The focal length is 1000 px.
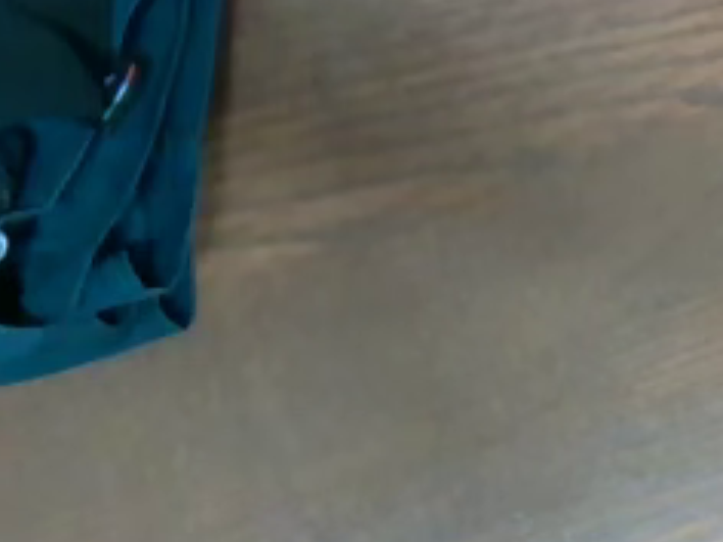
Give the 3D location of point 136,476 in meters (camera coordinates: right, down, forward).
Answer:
(-0.082, 0.078, 0.414)

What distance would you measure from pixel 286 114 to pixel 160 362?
11.4 cm

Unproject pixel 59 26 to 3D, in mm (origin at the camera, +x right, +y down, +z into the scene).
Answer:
(-99, -84, 373)

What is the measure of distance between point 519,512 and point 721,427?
0.087 meters

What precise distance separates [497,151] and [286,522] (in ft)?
0.562

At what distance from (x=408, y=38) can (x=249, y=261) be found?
0.391 ft

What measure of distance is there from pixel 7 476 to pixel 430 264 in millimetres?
178

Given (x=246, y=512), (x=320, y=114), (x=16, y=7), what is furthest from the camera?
(x=320, y=114)

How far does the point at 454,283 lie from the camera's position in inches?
16.26

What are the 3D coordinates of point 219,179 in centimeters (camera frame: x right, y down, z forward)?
(-5.6, -3.8, 44.0)

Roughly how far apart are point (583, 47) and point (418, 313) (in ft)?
0.457

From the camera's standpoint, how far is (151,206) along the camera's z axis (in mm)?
392

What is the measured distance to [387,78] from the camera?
44.2 cm

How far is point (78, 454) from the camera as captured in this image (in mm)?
420

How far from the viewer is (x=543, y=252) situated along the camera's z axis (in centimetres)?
41.0

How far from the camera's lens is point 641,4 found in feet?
1.420

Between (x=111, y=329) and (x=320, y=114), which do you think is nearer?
(x=111, y=329)

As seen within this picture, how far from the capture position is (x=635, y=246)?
15.91 inches

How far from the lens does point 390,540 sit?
391 millimetres

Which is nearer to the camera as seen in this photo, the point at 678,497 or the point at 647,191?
the point at 678,497

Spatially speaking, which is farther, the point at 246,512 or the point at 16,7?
the point at 246,512

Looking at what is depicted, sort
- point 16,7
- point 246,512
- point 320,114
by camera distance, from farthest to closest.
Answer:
point 320,114 → point 246,512 → point 16,7

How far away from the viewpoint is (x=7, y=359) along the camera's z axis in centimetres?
39.9
